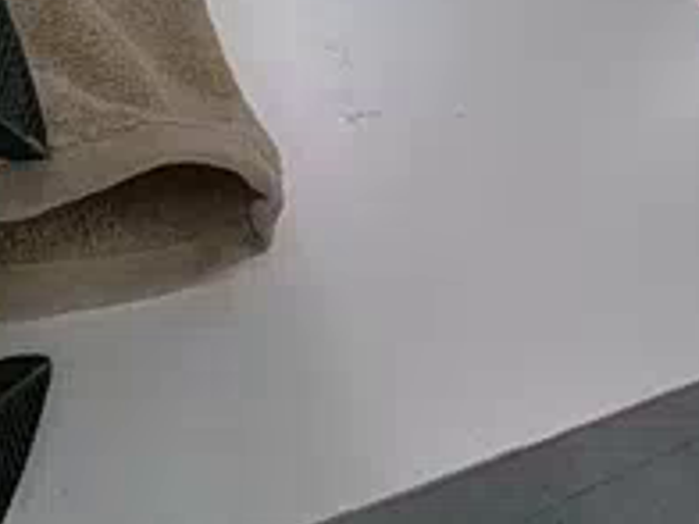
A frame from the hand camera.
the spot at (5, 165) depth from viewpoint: 20.0 cm.
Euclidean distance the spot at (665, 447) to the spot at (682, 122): 120.1 cm.
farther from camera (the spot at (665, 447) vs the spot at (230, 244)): The spot at (665, 447).
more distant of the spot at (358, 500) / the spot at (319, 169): The spot at (319, 169).
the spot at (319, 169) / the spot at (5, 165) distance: 11.4 cm.
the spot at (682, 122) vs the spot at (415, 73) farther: The spot at (682, 122).
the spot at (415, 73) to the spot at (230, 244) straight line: 13.7 cm.
